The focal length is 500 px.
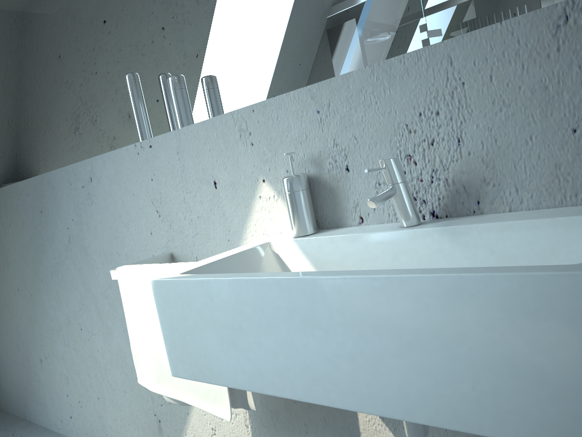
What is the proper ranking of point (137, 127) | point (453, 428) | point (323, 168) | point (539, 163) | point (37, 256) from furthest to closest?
point (37, 256)
point (137, 127)
point (323, 168)
point (539, 163)
point (453, 428)

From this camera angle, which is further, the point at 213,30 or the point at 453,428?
the point at 213,30

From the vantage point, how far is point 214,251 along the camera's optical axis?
1.47m

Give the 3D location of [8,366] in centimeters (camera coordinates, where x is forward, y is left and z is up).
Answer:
(275, 154, -80)

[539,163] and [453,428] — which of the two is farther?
[539,163]

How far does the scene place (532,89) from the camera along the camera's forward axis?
33.9 inches

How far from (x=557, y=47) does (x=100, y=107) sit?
158 centimetres

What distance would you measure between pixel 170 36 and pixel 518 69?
1.09 metres

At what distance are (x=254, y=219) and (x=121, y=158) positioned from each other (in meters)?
0.60

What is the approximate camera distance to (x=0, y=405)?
2.96 meters

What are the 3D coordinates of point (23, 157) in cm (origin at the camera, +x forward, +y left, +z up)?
(239, 127, 29)

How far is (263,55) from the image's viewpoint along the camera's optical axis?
4.47 feet

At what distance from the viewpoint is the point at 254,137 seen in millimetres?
1282

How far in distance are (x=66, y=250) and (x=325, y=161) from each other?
4.44ft

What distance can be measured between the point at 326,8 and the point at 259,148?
0.37 meters

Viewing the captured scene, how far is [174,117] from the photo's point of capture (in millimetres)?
1643

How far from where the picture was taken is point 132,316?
144 cm

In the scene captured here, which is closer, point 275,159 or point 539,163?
point 539,163

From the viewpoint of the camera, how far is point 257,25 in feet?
4.44

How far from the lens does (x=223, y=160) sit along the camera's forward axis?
1369 millimetres

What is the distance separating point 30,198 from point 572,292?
217 centimetres

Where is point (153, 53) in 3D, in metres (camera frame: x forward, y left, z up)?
(1.65, 0.45, 0.54)

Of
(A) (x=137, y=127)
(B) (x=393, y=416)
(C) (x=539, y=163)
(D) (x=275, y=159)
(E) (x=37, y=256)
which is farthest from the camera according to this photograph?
(E) (x=37, y=256)
